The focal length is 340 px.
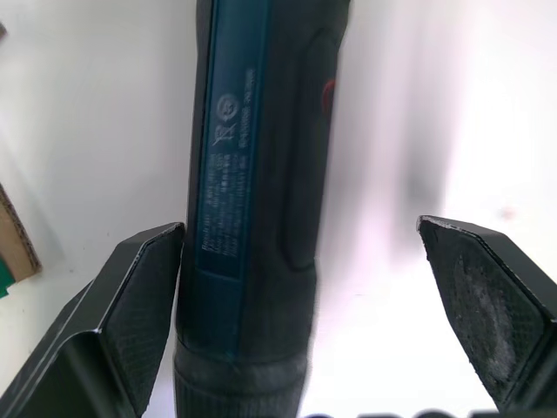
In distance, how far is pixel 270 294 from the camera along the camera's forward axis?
3.18 inches

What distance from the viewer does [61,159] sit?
4.72 inches

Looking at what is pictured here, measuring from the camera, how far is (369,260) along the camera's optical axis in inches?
4.43

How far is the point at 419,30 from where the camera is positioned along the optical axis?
0.105 m

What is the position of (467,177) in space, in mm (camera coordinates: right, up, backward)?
(61, 10, -110)

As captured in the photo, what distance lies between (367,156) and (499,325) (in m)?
0.061

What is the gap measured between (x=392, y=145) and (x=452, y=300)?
0.050 meters

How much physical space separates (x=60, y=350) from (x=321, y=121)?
0.070 m

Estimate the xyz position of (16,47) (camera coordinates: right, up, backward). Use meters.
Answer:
(-0.091, 0.055, -0.117)

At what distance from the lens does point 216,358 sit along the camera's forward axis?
3.25 inches

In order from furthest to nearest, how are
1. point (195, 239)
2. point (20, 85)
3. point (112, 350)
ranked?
point (20, 85)
point (195, 239)
point (112, 350)

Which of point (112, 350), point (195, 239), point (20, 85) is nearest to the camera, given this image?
point (112, 350)

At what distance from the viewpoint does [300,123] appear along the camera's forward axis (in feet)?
0.258

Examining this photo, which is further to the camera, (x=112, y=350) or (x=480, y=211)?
(x=480, y=211)

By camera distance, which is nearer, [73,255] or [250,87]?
[250,87]

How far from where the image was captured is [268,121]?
7.5 cm

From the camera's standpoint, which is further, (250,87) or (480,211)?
(480,211)

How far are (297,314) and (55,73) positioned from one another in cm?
11.4

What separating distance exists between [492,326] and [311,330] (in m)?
0.044

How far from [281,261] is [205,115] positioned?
0.127 feet

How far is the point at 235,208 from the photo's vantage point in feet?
0.254

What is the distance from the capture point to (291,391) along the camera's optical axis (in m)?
0.088

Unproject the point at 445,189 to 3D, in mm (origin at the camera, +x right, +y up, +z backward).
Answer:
(54, 6, -110)
